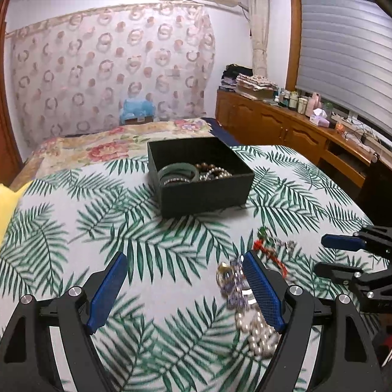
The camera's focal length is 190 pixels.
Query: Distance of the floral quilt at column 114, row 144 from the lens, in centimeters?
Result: Around 108.0 cm
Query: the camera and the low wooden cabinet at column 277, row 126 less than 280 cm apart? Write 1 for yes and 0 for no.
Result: 1
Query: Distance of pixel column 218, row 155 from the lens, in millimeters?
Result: Around 326 mm
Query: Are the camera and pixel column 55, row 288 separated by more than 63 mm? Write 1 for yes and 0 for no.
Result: 1
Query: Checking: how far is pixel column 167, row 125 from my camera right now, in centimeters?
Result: Around 135.2 cm
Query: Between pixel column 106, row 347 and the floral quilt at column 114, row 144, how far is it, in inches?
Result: Around 45.8 in
